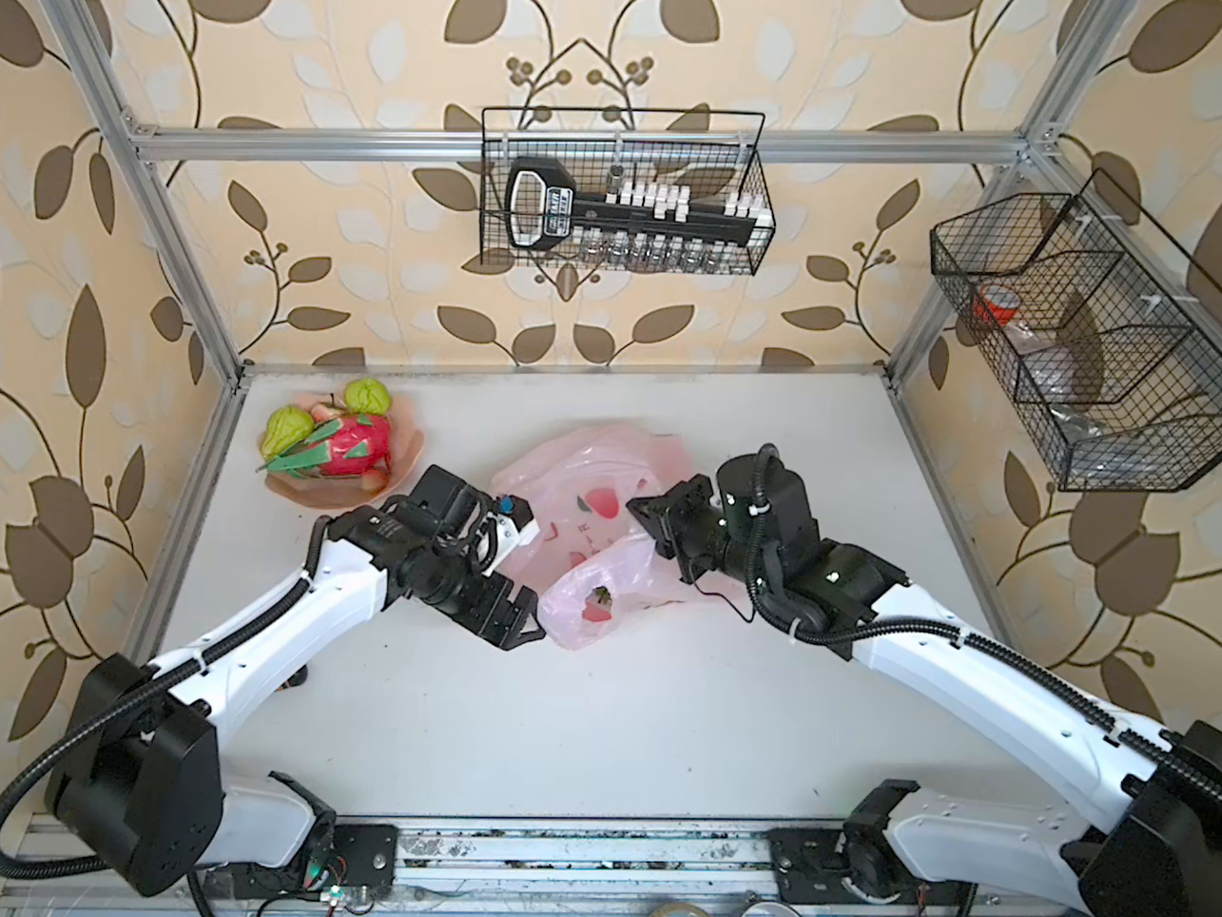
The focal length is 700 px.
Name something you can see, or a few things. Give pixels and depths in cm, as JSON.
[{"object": "green wrinkled fruit back", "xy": [368, 396], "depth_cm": 106.8}, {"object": "red dragon fruit", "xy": [355, 443], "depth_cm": 101.3}, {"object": "black socket tool set", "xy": [701, 230], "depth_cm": 86.0}, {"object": "red capped plastic bottle", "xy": [999, 300], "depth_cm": 89.3}, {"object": "aluminium frame", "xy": [1136, 468], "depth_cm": 66.3}]
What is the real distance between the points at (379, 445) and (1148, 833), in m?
0.883
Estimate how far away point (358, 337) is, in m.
1.204
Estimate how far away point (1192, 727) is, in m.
0.428
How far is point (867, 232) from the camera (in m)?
1.047
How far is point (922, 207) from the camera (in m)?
1.015
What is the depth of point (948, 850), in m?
0.582
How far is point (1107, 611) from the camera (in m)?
0.828
